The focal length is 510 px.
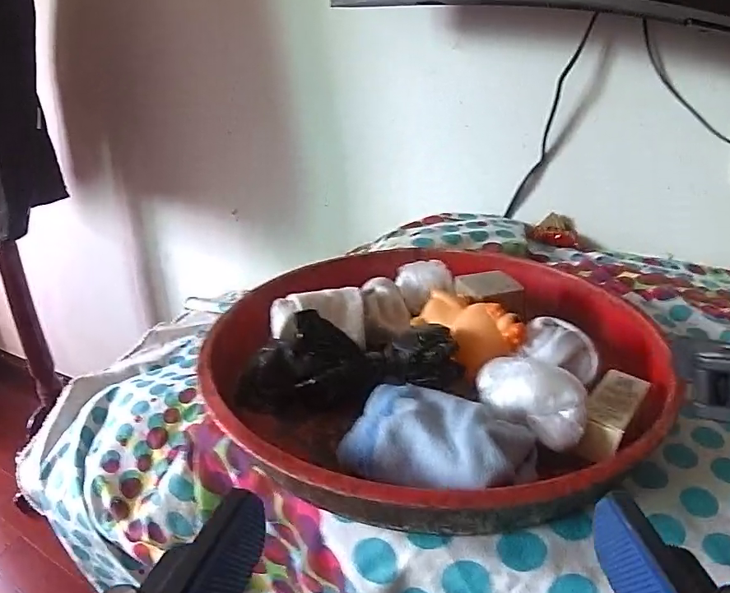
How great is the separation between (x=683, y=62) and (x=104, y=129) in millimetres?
1014

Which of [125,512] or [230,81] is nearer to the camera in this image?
[125,512]

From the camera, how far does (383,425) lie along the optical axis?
9.94 inches

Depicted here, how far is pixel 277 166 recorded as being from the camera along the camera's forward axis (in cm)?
78.2

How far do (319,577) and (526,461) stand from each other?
137mm

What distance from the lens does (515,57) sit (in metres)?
0.578

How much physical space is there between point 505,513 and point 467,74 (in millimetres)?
570

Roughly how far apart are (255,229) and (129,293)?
0.415 m

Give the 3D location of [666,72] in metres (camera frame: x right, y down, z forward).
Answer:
(0.358, -0.291, 0.502)

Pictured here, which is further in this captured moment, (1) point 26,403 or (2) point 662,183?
(1) point 26,403

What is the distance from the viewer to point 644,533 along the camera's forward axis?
0.271 feet

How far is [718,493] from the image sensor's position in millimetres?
222

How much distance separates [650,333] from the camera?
0.330 metres

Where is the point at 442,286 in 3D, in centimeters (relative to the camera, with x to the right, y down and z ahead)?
(6.3, -0.8, 41.4)

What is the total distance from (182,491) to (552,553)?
0.262 m

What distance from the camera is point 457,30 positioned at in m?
0.594

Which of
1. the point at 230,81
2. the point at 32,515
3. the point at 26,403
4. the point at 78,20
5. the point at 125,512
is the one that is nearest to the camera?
the point at 125,512

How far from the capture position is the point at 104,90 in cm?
87.4

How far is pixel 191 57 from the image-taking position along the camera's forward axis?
76.9cm

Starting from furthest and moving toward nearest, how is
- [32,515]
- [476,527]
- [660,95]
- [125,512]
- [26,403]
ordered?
[26,403] → [32,515] → [660,95] → [125,512] → [476,527]

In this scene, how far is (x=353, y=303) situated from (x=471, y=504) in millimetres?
198

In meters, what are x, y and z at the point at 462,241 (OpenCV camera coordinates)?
(0.109, -0.064, 0.566)
